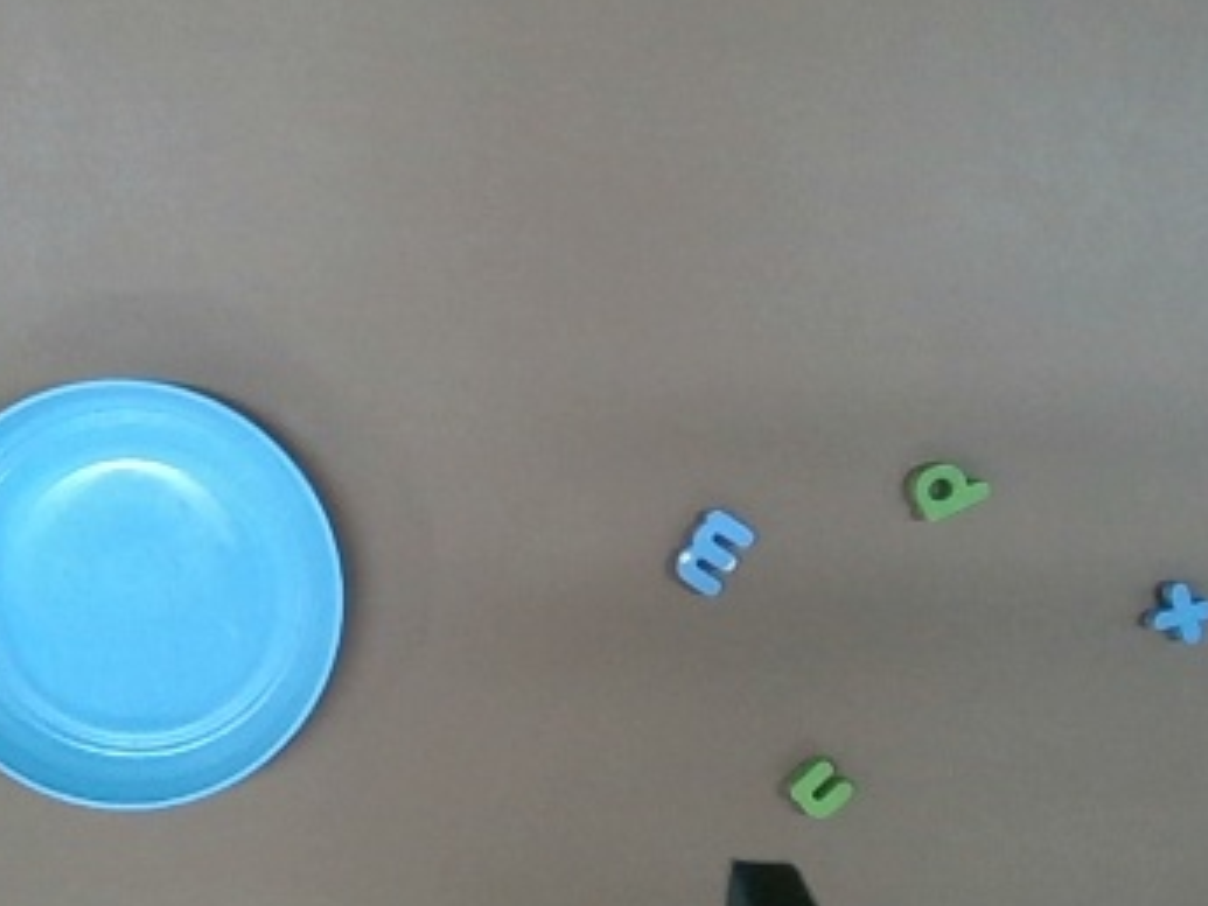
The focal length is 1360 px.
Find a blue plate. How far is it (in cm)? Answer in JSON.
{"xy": [124, 578], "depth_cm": 63.1}
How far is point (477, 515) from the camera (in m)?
0.634
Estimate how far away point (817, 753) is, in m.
0.647
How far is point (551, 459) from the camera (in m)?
0.631
